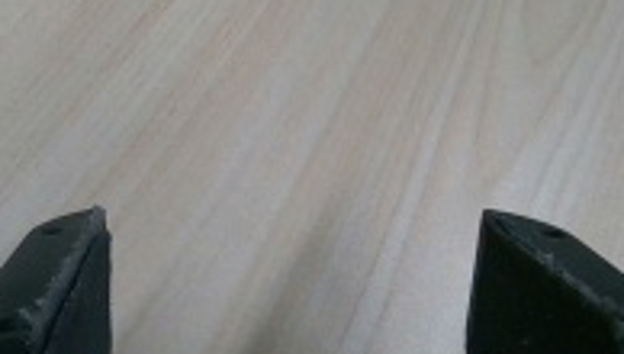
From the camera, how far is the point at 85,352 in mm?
80
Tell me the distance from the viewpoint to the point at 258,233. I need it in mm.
135
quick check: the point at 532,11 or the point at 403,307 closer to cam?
point at 403,307
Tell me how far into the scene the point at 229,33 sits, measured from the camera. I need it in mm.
153
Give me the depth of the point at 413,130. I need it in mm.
157
